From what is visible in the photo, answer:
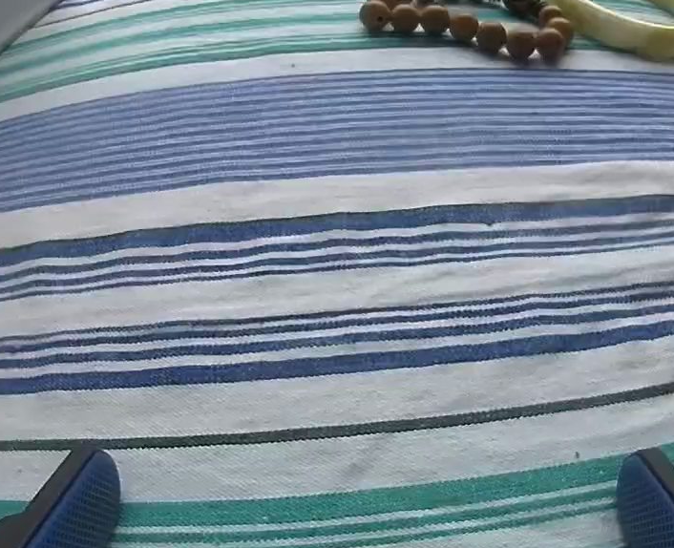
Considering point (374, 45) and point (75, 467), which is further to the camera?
point (374, 45)

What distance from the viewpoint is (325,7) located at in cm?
22.2

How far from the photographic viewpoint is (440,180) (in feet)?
0.515

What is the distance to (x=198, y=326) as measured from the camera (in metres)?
0.131

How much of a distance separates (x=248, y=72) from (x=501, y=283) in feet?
0.378

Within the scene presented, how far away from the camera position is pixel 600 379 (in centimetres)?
11.8

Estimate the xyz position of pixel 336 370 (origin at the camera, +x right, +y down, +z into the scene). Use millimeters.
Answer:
(0, 20, 123)

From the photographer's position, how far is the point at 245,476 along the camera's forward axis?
11.0cm

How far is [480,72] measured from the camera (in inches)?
7.45

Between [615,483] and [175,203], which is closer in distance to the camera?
[615,483]

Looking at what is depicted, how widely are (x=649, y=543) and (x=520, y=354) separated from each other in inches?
1.99

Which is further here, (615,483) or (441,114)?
(441,114)

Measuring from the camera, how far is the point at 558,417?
11.4cm

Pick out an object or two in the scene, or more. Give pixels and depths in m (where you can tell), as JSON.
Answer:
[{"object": "pale green jade bangle", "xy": [624, 5]}, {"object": "brown wooden bead bracelet", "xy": [462, 18]}, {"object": "striped bedspread", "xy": [371, 248], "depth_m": 0.143}]

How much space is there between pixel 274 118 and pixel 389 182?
1.78 inches

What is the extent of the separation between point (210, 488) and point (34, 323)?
0.210ft

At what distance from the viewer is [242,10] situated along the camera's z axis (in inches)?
8.76

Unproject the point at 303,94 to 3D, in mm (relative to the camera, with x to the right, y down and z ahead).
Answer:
(-11, -58, 183)
